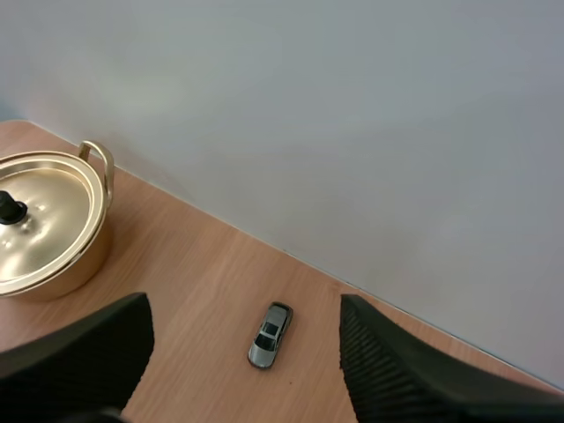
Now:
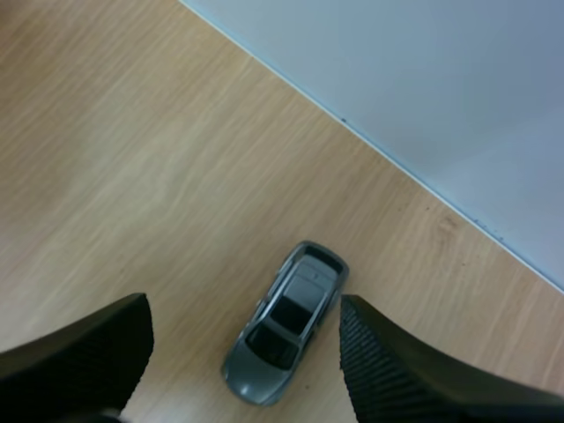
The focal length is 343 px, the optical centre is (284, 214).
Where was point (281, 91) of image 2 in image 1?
[256, 243]
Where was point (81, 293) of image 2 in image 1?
[186, 338]
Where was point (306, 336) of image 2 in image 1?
[277, 335]
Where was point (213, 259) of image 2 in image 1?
[238, 316]
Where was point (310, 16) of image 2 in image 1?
[261, 220]
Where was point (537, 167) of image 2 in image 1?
[343, 258]
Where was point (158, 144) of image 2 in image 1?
[209, 274]
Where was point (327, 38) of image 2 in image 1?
[268, 225]
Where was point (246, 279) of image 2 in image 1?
[252, 323]
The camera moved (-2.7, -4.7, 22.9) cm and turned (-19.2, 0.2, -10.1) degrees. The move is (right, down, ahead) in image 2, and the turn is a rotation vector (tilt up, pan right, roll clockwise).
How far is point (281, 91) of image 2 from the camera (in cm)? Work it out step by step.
Same point in image 1: (256, 243)
Lens distortion: small
With the camera's turn undone = (256, 243) rotated by (19.2, -0.2, 10.1) degrees = (260, 121)
Parallax in y = 121 - 91 = 30 px
Pixels from centre = 121 - 214 = -93 px
Depth = (focal length * move down - pixels from centre * move ahead) / parallax = (343 * (-4.7) - (-93) * 22.9) / 30 = (-1612.1 - (-2129.7)) / 30 = 517.6 / 30 = 17.3 cm
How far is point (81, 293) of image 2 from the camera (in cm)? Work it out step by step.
Same point in image 1: (186, 338)
Lens distortion: small
With the camera's turn undone = (186, 338) rotated by (19.2, -0.2, 10.1) degrees = (180, 201)
Parallax in x = 180 - 81 = 99 px
Pixels from centre = 180 - 284 = -104 px
Depth = (focal length * move right - pixels from centre * move ahead) / parallax = (343 * (-2.7) - (-104) * 22.9) / 99 = (-926.1 - (-2381.6)) / 99 = 1455.5 / 99 = 14.7 cm
